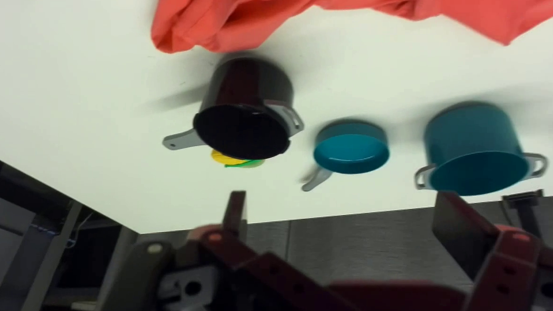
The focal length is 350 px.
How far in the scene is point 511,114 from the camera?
478 mm

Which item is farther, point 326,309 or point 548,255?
point 548,255

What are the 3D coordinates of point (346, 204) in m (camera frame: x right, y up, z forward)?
(0.152, -0.106, 0.752)

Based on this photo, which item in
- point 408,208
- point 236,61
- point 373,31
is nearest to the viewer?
point 373,31

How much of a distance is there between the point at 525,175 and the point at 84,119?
25.29 inches

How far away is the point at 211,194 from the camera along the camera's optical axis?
0.759 metres

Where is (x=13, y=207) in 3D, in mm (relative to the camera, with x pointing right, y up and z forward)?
(-1651, -325, 2146)

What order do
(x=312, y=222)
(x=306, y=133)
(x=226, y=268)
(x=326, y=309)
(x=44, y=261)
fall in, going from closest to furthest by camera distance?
(x=326, y=309), (x=226, y=268), (x=306, y=133), (x=312, y=222), (x=44, y=261)

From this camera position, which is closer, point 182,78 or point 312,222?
point 182,78

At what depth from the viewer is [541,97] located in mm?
448

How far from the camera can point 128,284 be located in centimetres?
9.2

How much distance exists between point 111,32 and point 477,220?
1.373 feet

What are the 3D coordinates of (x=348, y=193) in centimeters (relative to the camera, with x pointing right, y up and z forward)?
(14.6, -7.9, 70.9)

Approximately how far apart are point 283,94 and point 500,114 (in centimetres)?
28.6

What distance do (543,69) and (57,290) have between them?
262.2cm

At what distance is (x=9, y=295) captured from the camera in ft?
6.661

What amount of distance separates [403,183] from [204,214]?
1.557 feet

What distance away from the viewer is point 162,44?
38.4cm

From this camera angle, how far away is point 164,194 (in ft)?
2.545

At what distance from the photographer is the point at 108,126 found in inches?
22.25

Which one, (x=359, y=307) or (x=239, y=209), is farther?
(x=239, y=209)

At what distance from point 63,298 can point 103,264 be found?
0.304 metres

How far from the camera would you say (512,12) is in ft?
1.109
